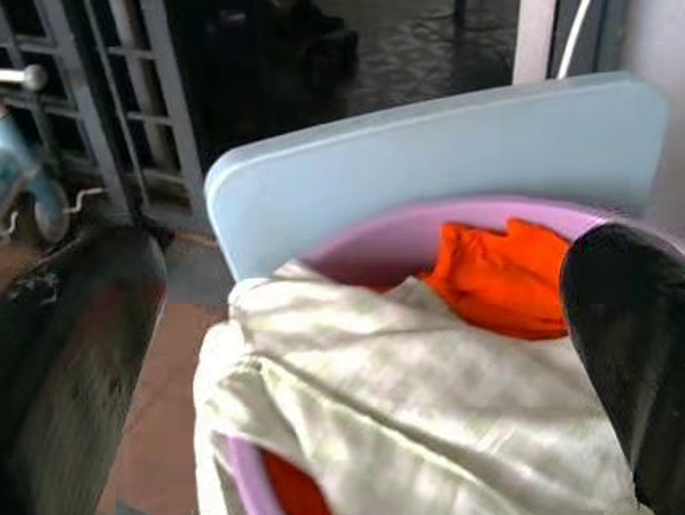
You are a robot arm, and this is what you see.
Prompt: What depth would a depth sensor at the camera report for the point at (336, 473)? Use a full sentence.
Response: The camera sees the point at (336, 473) at a depth of 34 centimeters.

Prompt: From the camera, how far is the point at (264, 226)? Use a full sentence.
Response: The scene depth at the point at (264, 226) is 48 centimeters.

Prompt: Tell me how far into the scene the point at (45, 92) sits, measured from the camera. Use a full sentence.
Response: The z-distance from the camera to the point at (45, 92) is 130 centimeters.

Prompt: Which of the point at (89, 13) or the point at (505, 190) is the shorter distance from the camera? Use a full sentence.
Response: Looking at the point at (89, 13) and the point at (505, 190), the camera sits closer to the point at (505, 190).

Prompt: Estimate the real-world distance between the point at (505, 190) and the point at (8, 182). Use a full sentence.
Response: Taking depth into account, the point at (505, 190) and the point at (8, 182) are 104 centimeters apart.

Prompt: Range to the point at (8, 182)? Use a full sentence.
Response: The z-distance from the camera to the point at (8, 182) is 122 centimeters.

